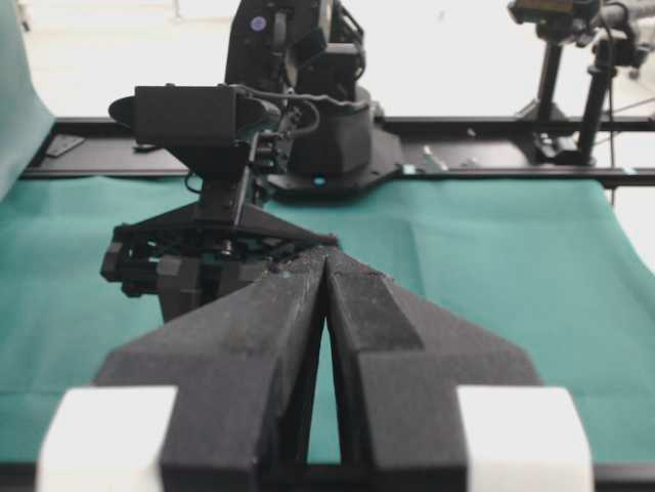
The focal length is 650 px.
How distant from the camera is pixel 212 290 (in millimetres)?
359

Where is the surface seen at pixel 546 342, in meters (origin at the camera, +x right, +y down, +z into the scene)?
(0.180, 0.079, 0.507)

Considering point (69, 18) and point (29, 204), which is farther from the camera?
point (69, 18)

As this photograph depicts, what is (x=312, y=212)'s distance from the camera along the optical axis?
66.2 centimetres

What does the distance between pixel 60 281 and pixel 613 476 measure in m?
0.565

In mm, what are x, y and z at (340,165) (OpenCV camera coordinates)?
(26, -80, 680)

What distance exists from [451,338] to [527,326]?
1.591 feet

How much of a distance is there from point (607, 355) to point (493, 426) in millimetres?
499

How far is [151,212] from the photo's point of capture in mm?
661

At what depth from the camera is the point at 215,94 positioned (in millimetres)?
305

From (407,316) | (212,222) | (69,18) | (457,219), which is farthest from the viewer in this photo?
(69,18)

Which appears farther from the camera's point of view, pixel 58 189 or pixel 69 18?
pixel 69 18

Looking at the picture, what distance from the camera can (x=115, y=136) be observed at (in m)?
0.803

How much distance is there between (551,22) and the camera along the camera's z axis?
647 millimetres

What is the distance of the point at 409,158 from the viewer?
76.5cm

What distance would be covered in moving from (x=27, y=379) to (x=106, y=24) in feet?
9.409

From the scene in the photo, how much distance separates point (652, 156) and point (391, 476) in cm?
83.5

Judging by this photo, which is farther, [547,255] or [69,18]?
[69,18]

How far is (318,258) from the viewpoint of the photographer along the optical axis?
4.49 inches

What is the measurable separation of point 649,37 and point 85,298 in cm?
66.8

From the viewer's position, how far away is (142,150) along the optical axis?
77.2cm

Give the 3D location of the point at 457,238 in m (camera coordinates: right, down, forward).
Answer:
(0.136, -0.004, 0.623)

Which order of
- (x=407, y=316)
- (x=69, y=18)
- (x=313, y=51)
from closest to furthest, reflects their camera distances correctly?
(x=407, y=316) → (x=313, y=51) → (x=69, y=18)
